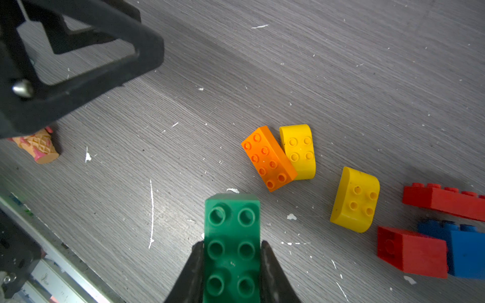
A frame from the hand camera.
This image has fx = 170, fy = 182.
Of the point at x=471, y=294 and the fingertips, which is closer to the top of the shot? the fingertips
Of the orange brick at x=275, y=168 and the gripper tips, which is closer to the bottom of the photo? the gripper tips
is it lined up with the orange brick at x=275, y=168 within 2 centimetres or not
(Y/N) N
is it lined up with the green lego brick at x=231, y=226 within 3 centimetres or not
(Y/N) Y
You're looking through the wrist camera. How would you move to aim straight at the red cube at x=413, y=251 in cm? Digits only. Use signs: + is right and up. (+16.7, -6.0)
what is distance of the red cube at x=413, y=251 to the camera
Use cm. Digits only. 15.8
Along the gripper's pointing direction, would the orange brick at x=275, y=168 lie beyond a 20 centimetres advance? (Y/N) N
